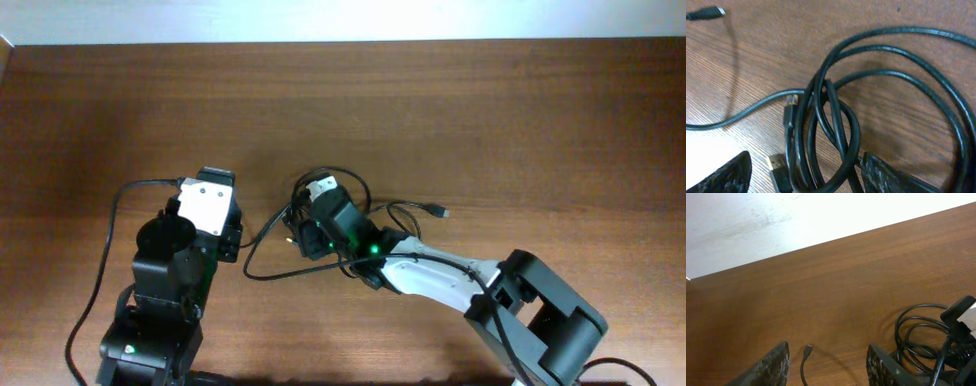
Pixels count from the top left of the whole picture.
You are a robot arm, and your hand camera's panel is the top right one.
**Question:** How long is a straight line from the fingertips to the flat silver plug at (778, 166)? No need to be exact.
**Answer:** About 7 cm.

